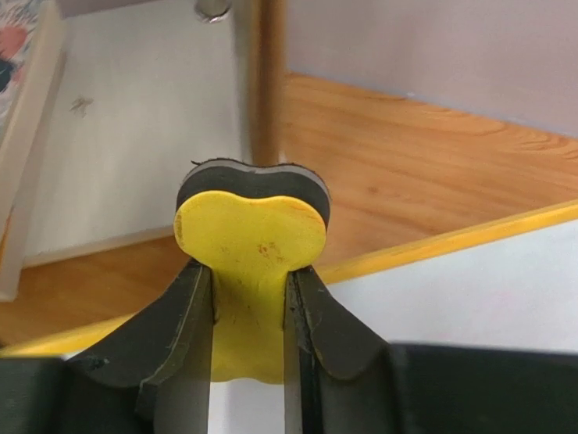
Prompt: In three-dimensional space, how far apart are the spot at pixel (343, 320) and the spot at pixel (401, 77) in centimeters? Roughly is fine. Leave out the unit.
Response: 37

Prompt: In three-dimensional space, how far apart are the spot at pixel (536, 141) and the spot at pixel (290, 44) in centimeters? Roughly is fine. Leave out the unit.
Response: 22

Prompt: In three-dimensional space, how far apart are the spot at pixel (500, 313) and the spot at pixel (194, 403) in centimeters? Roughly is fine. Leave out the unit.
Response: 12

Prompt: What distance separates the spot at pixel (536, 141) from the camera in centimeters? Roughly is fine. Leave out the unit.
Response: 44

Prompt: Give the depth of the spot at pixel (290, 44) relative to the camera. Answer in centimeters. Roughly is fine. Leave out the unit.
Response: 44

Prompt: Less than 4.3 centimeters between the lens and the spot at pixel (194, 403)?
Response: No.

